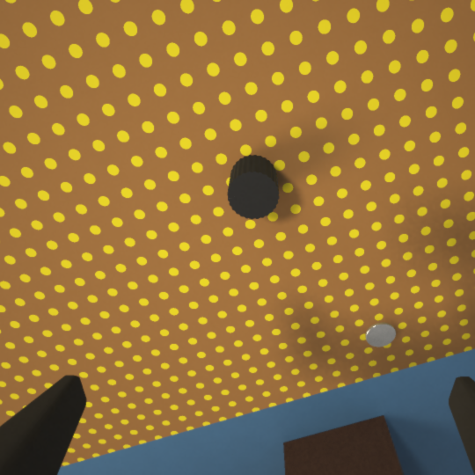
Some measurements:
Which way must you shift to be aligned with the coin at (380, 334): left or right? Answer: right
left/right + up/down from the gripper's centerline to the cap at (253, 187)
(Unit: mm) Answer: left 9 mm; up 17 mm
Tell me the horizontal and vertical moves to align the end effector with point (148, 113). (Unit: mm) Answer: left 60 mm; up 46 mm
Would the hand remain short of the cap at (253, 187) following a 40 mm forward move along its axis? Yes or no? Answer: yes
Check whether point (348, 244) sits less than 300 mm away from the jaw tips. Yes or no? Answer: yes
How much farther forward along the tool axis is the coin at (380, 334) than the fingertips? (Unit: mm) Answer: around 126 mm
